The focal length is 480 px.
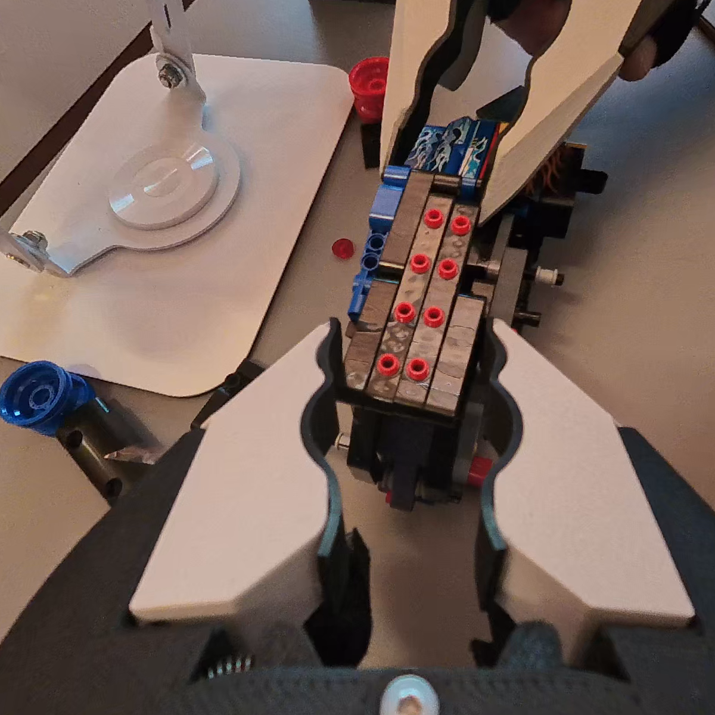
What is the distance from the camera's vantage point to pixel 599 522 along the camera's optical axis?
6.9 cm

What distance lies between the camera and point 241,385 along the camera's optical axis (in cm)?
22.6

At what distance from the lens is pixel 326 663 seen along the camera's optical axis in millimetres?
174

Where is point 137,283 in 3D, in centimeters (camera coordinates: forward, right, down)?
(26.9, -11.2, -3.7)

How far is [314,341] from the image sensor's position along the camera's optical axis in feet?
0.40

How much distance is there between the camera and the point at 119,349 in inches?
9.93

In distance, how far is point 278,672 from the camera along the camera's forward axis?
0.05 metres

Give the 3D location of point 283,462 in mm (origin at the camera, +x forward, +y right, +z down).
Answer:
(86, -12, 19)

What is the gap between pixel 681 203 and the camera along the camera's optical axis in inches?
8.89

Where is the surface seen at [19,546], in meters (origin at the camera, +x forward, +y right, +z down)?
(0.222, -0.142, 0.082)

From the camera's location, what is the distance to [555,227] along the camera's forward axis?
0.586 ft

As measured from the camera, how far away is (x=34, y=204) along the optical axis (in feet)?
1.01
